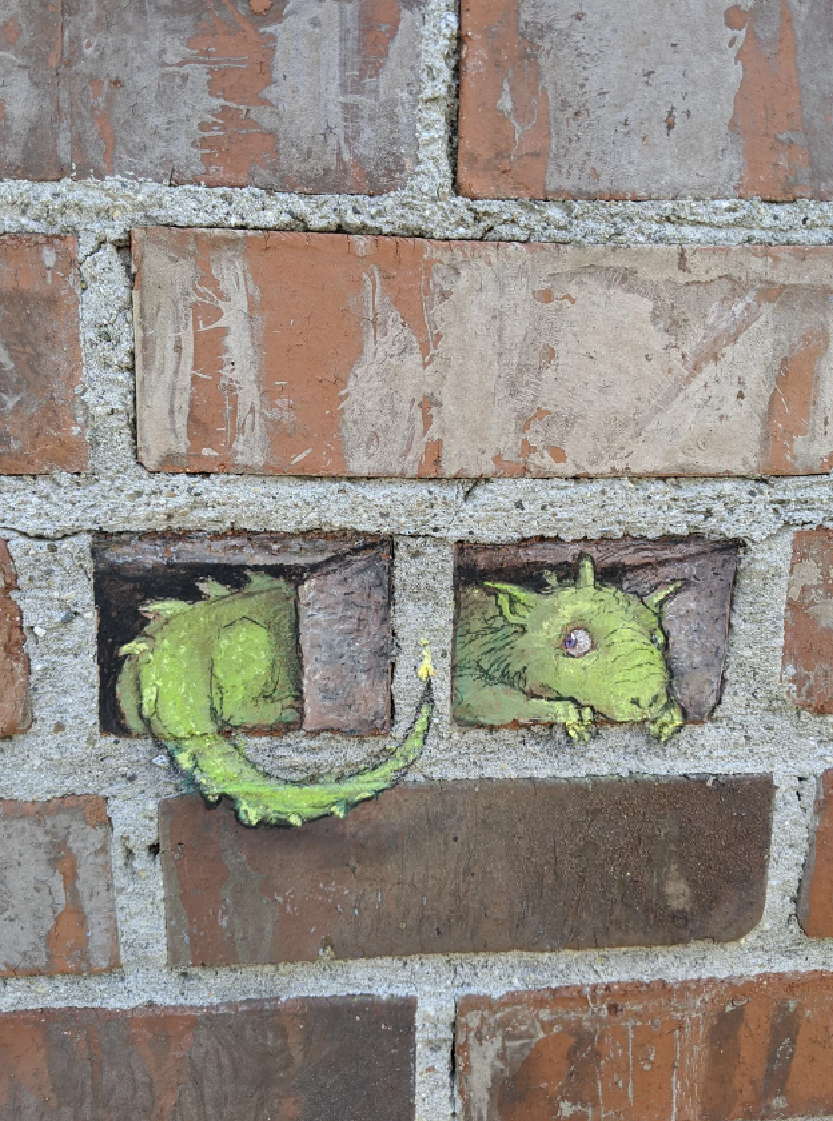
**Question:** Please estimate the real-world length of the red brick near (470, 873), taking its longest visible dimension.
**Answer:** Around 19.4 cm long.

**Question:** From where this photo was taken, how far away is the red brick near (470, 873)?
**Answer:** 31.9 cm.

